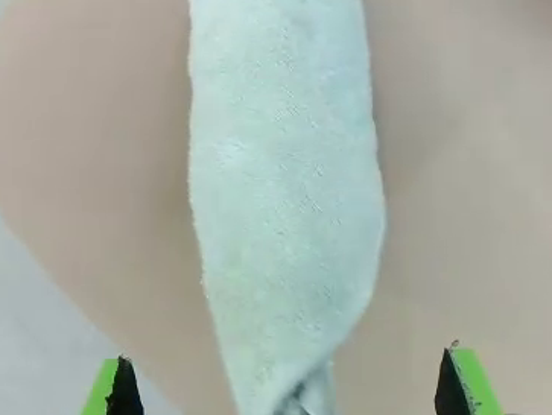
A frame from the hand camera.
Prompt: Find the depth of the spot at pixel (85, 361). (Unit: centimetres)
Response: 139.8 cm

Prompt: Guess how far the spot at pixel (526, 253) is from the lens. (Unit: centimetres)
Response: 31.7 cm

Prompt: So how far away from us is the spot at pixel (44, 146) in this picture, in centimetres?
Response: 33.7 cm

